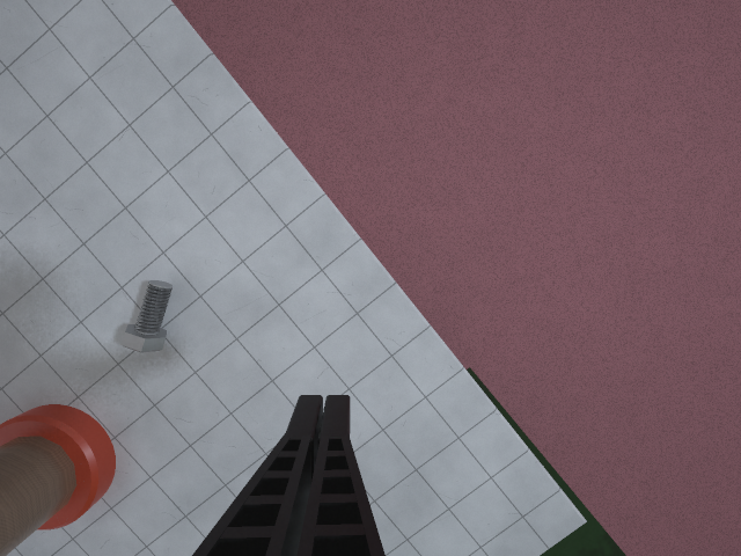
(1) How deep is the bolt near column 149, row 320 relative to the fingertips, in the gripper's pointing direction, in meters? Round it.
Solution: around 0.13 meters
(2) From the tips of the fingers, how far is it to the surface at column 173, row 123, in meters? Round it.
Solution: around 0.24 meters
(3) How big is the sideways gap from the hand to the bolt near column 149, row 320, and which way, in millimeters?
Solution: left by 134 millimeters
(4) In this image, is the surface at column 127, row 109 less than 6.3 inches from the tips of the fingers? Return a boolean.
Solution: false
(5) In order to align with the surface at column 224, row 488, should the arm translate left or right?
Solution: left
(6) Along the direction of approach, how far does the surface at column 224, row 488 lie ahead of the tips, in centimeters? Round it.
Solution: around 14 centimeters
